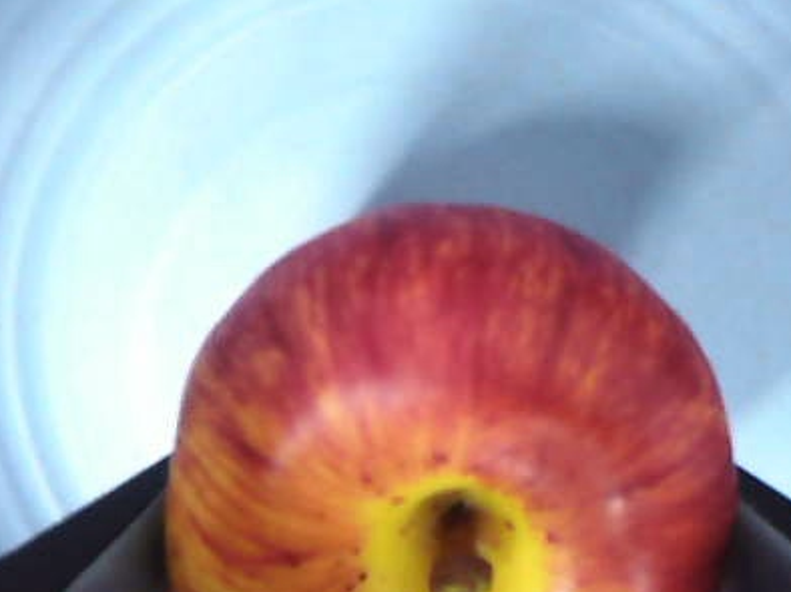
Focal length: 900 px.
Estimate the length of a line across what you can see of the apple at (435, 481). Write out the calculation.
True size: about 6.4 cm
Opposite edges: (169, 481), (735, 481)
Apparent size = 735 - 169 = 566 px
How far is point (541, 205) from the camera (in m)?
0.16
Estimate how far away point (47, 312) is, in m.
0.17
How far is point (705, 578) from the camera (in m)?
0.10
